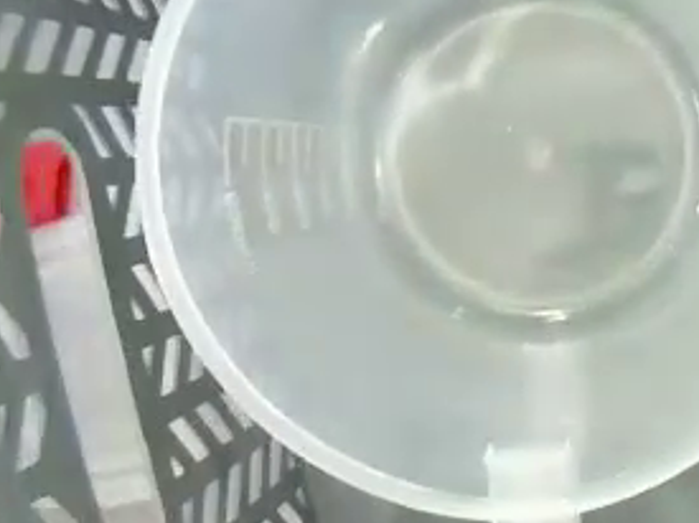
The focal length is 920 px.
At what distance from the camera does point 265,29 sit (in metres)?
0.147

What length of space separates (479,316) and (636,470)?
109 millimetres

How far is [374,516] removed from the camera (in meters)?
0.242

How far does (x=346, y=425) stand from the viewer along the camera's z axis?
0.133 metres

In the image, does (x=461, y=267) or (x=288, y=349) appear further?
(x=461, y=267)

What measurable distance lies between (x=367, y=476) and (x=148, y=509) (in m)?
0.072

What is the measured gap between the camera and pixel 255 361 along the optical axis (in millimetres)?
129

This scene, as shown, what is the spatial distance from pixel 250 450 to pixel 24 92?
0.346ft

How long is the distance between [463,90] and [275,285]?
9.3 centimetres

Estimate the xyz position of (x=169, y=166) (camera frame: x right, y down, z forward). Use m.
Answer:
(-0.025, -0.013, 0.125)

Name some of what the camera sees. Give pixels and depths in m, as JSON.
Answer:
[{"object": "jug", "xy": [502, 184], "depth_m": 0.225}]

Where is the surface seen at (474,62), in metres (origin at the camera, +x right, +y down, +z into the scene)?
(0.029, -0.049, 0.221)

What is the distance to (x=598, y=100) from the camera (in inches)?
8.51

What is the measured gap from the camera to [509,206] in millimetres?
225

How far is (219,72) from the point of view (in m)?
0.136

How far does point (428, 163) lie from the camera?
22.8 cm
